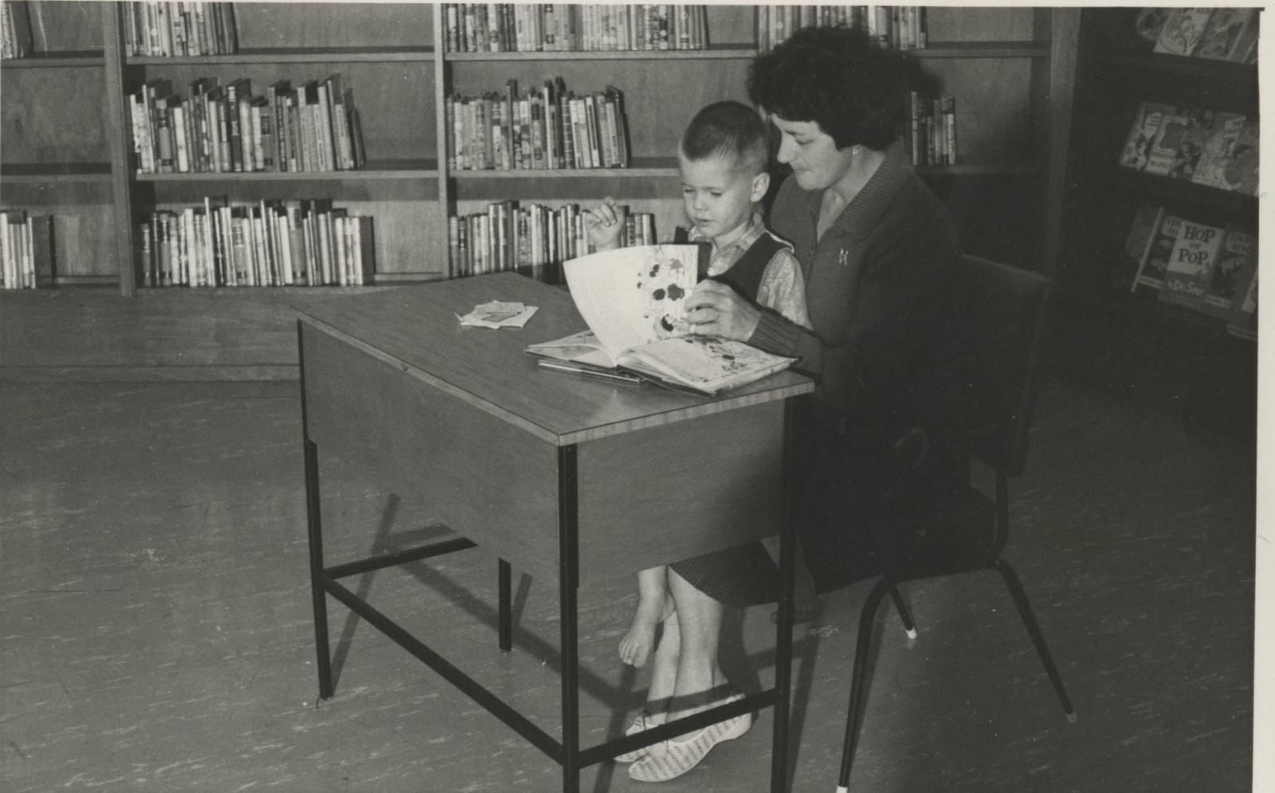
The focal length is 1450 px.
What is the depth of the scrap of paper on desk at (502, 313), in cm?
241.2
